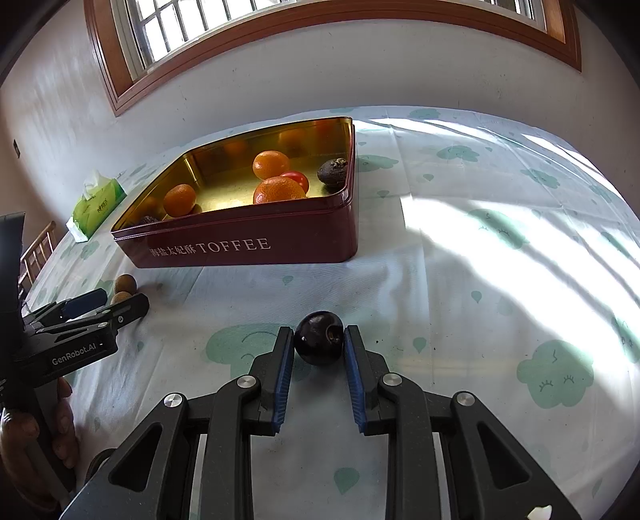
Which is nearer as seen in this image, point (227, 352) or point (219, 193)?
point (227, 352)

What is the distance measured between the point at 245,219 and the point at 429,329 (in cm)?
12.5

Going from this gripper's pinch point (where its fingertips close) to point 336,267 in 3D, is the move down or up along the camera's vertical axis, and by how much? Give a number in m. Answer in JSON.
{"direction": "up", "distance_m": 0.039}

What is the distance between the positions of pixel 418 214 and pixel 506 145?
26.4cm

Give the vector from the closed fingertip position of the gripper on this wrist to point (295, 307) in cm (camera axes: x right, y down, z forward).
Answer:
(-1.5, -1.4, 1.8)

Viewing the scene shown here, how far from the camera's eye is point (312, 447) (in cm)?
9.4

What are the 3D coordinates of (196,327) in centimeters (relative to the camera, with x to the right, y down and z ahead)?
(-8.3, 3.8, 15.0)

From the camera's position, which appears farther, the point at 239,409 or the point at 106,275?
the point at 106,275

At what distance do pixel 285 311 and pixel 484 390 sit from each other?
122 millimetres

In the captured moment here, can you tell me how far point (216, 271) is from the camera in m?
0.181

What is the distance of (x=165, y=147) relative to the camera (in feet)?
2.233

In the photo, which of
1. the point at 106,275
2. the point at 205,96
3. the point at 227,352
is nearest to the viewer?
the point at 227,352

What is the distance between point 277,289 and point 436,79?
60.8 cm

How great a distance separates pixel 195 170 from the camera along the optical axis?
11.88 inches

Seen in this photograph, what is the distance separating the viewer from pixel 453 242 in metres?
0.156

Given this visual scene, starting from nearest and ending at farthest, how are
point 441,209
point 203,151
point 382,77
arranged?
point 441,209, point 203,151, point 382,77

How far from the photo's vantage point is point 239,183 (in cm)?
27.2

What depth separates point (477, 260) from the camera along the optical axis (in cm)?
14.2

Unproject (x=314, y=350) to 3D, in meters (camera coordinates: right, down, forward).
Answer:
(-0.002, 0.037, 0.109)

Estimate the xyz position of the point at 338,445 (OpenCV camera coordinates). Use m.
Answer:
(0.009, 0.080, 0.093)

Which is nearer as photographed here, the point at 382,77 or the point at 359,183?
the point at 359,183

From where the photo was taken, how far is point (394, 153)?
258 millimetres

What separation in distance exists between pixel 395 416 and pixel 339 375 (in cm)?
5.4

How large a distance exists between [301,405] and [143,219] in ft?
0.798

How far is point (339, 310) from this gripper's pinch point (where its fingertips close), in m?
0.021

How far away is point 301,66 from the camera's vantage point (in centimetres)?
44.8

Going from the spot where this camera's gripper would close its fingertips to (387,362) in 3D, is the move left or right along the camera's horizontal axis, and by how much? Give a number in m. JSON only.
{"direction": "right", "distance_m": 0.034}
